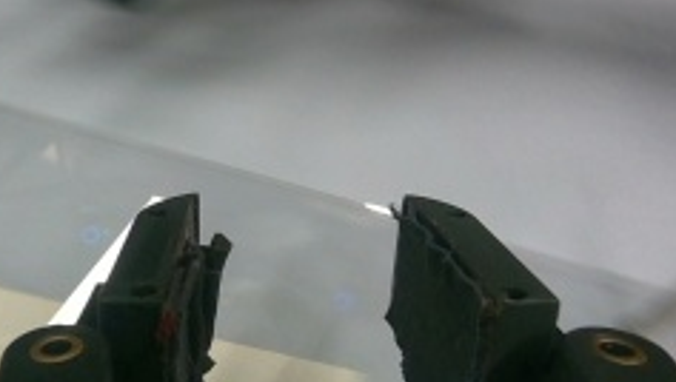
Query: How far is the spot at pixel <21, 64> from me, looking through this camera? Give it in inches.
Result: The spot at pixel <21, 64> is at a depth of 7.9 in.
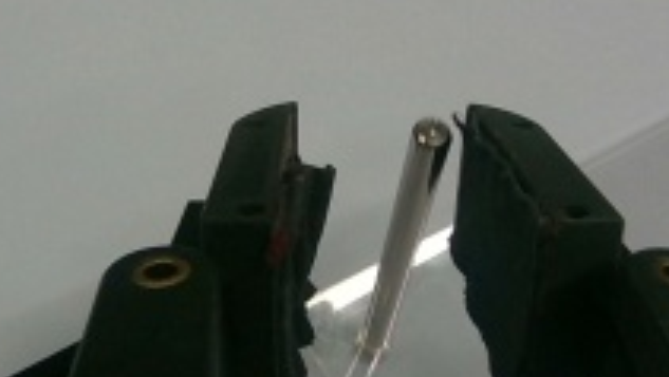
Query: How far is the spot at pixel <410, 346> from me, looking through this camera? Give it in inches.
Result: The spot at pixel <410, 346> is at a depth of 6.3 in.
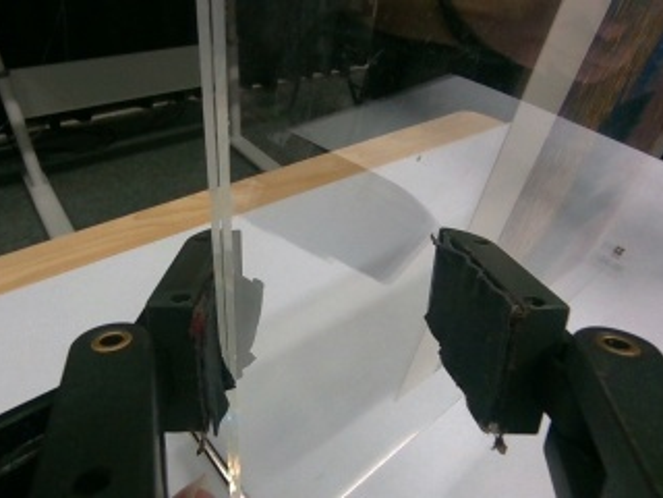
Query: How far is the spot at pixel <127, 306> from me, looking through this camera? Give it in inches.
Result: The spot at pixel <127, 306> is at a depth of 10.7 in.
